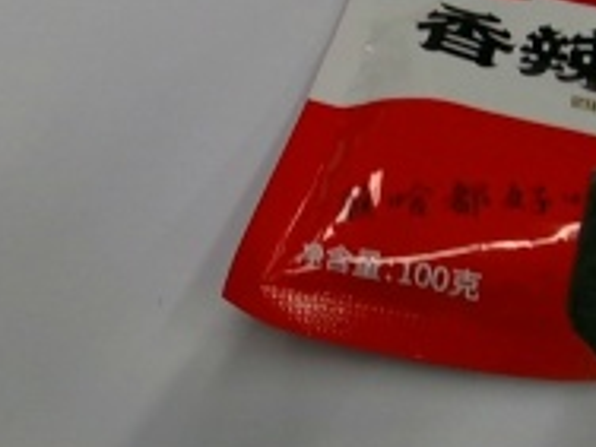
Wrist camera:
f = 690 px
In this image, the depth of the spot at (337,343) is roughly 15.0 cm.
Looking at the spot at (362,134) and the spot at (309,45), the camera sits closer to the spot at (362,134).
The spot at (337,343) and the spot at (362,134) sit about 5.2 cm from each other.
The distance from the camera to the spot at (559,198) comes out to 15.1 cm.
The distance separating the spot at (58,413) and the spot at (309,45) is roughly 12.3 cm.
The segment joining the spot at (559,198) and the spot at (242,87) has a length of 8.9 cm.
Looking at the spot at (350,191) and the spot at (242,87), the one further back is the spot at (242,87).
